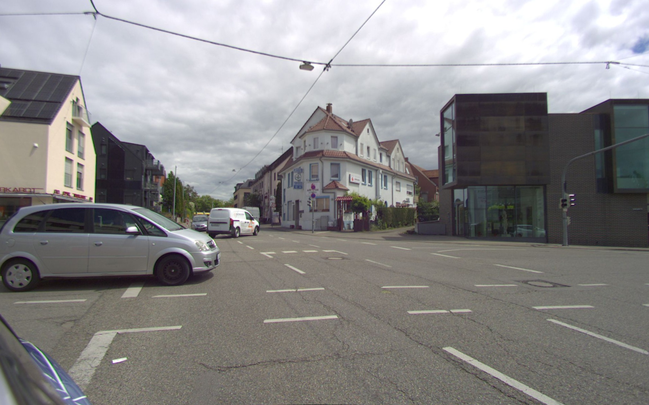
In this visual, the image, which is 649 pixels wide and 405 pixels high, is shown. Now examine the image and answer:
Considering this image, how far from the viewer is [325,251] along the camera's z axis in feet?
40.4

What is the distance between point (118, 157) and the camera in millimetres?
40385

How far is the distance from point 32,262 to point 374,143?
3858cm

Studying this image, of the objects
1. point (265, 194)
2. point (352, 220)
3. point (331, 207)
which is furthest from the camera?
point (265, 194)

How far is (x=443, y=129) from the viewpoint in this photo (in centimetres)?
2627

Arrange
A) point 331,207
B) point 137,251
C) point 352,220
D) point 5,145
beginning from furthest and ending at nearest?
point 352,220 > point 331,207 > point 5,145 > point 137,251

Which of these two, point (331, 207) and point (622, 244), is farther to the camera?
point (331, 207)

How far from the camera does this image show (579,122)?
23.1 metres

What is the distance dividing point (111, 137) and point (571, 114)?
150 feet

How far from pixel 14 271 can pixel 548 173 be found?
26.6 meters

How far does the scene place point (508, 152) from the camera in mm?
22658

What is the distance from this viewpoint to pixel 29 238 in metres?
6.07

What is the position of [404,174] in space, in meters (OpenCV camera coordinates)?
(12.52, -3.90, 49.77)

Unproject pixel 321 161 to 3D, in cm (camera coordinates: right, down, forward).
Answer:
(19, -391, 3432)

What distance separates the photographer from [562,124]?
23.2 m

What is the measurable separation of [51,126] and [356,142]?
27126 mm

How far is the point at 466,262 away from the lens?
10257 millimetres

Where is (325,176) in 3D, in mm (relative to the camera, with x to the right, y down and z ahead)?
(581, -2475, 34353)

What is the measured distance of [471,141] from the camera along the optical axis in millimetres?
23021

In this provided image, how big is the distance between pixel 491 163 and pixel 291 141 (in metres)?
23.6

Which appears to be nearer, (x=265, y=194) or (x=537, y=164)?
(x=537, y=164)

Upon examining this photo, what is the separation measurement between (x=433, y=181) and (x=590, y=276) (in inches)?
2498
